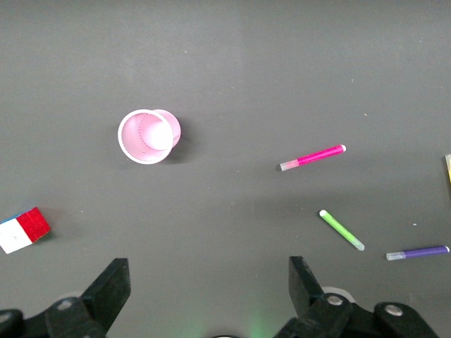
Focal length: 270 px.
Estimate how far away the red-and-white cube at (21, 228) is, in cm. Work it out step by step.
Actual size ≈ 6.1 cm
Opposite edges: (16, 216), (28, 244)
Size in the image = sqrt((28 - 16)^2 + (244 - 216)^2) = 30 px
Distance = focal length * actual size / size in the image = 270 * 6.1 / 30 = 54.9 cm
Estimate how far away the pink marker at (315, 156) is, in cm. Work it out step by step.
Actual size ≈ 13.3 cm
Opposite edges: (281, 168), (345, 147)
Size in the image = sqrt((345 - 281)^2 + (168 - 147)^2) = 67 px
Distance = focal length * actual size / size in the image = 270 * 13.3 / 67 = 53.6 cm
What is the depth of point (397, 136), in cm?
54.1
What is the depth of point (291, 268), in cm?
14.4
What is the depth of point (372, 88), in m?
0.516
